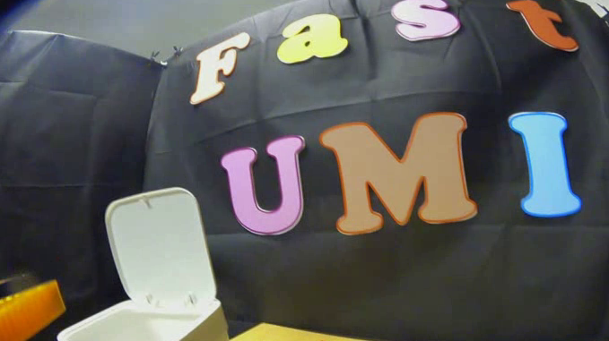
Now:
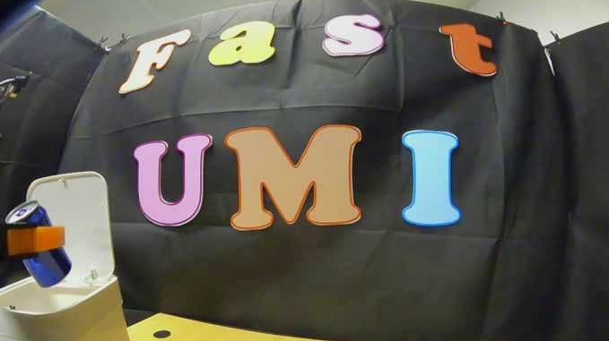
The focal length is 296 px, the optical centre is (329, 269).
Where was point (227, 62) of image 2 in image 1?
[300, 59]
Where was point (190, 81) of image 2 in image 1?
[265, 83]
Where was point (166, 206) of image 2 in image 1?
[264, 214]
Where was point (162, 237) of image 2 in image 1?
[263, 247]
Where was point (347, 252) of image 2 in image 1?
[465, 252]
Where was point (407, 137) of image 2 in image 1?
[514, 120]
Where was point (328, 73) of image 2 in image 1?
[413, 59]
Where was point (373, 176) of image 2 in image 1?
[483, 167]
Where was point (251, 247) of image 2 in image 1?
[361, 252]
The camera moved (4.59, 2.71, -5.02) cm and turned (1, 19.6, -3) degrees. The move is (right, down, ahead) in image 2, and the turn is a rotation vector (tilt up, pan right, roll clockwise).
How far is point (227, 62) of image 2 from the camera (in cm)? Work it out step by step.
In image 1: (300, 59)
Lens distortion: too large to triangulate
Depth by eye ~ 68.2 cm
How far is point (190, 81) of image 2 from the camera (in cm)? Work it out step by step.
In image 1: (265, 83)
Lens distortion: too large to triangulate
Depth by eye ~ 69.7 cm
